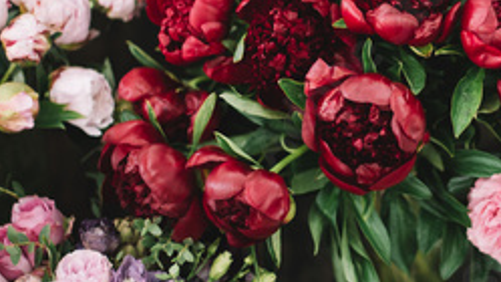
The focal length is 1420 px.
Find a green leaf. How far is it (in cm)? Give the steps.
Position in the image: (467, 99)
Edge pixels: (455, 137), (477, 67)
Apparent size = √((477 - 455)² + (137 - 67)²) = 73 px
Real size ≈ 5.5 cm
Depth = focal length · real size / apparent size = 1420 · 5.5 / 73 = 107.0 cm
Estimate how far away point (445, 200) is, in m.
1.118
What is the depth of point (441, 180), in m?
1.140
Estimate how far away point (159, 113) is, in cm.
113.5
